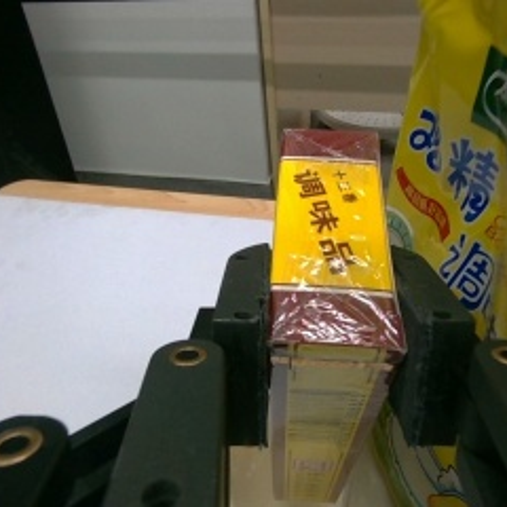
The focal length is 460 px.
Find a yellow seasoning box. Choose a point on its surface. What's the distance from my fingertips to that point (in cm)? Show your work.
Where the fingertips would meet: at (317, 280), depth ≈ 11.2 cm
Yellow seasoning box: at (336, 332), depth ≈ 8.1 cm
Forward = object depth - fingertip depth = 8.1 - 11.2 = -3.1 cm
Right of the fingertips ≈ 0.1 cm
Down from the fingertips ≈ 0.7 cm
Total distance = √(forward² + right² + down²) = √((-3.1)² + 0.1² + 0.7²) = 3.2 cm
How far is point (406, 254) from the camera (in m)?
0.109
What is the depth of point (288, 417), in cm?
9.6
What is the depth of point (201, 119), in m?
1.406
